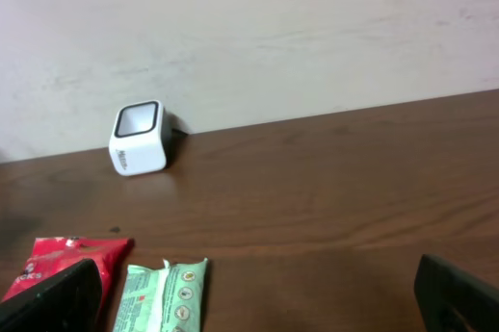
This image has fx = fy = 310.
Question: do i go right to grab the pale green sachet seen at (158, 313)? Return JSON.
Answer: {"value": false}

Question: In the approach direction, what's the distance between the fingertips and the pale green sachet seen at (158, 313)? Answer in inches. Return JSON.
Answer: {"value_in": 4.3}

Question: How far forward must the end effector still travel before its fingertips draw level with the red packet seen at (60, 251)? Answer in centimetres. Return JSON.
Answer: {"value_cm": 20.0}

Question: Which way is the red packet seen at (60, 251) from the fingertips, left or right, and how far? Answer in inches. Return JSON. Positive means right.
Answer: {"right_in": -8.4}

